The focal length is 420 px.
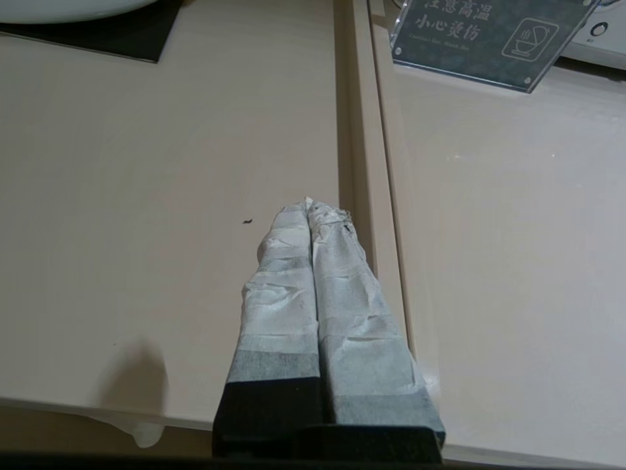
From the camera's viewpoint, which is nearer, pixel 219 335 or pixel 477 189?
pixel 219 335

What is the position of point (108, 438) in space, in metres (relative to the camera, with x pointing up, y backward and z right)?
(-0.099, -0.193, -0.099)

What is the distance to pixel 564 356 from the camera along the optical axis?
27.1cm

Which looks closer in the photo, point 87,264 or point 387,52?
point 87,264

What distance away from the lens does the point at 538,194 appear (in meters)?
0.349

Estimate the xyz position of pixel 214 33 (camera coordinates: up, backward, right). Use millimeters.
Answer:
(187, -382, -93)

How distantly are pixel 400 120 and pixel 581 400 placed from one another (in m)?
0.214

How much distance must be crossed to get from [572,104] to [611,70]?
0.102m

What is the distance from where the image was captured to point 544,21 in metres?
0.374

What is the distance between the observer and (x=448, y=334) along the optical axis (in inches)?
10.26

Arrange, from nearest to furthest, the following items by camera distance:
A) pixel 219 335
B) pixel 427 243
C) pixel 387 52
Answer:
pixel 219 335, pixel 427 243, pixel 387 52

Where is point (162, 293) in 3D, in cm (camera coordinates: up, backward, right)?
(-3.4, -23.3, -8.7)

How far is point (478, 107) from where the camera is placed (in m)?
0.399

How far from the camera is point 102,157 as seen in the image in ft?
0.906

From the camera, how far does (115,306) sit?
0.222 m

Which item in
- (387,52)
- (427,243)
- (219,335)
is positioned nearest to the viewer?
(219,335)

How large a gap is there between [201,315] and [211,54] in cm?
24.6

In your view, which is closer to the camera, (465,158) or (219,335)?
(219,335)

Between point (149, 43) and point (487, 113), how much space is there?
308mm

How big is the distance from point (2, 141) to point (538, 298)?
376mm

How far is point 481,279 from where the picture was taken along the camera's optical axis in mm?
290

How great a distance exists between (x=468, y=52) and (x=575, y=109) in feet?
0.409

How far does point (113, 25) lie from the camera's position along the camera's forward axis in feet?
1.161
